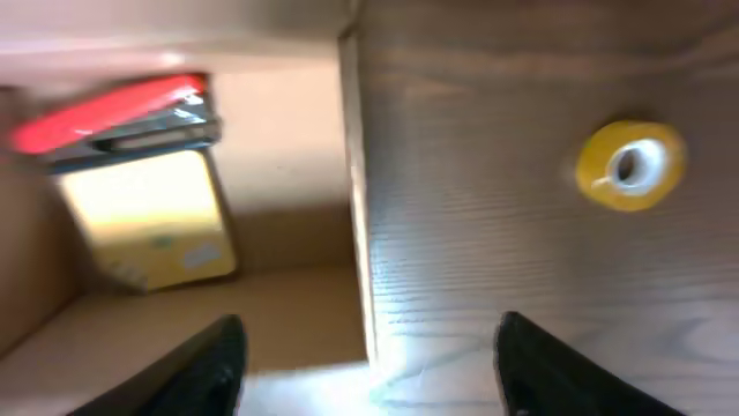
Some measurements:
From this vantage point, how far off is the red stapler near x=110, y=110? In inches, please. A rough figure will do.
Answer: about 8 inches
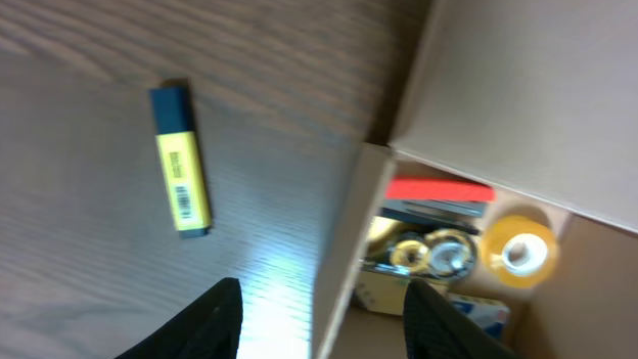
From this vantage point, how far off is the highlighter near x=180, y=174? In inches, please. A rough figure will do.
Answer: about 10 inches
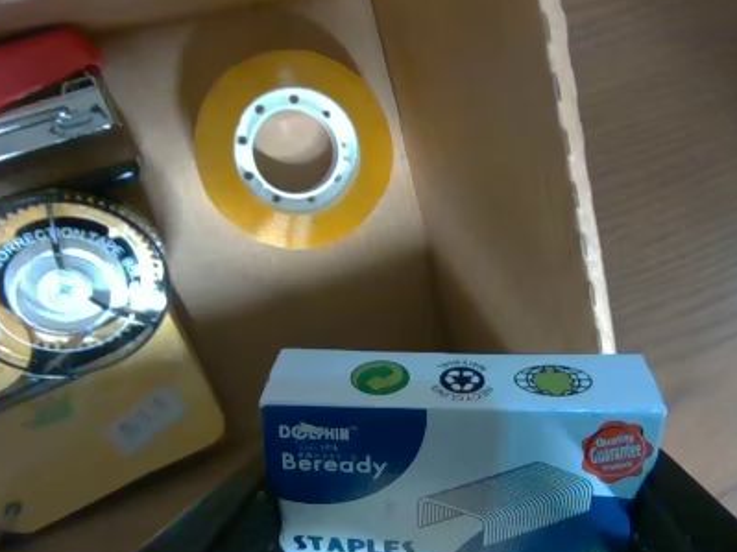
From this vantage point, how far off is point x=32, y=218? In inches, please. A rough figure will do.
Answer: about 6 inches
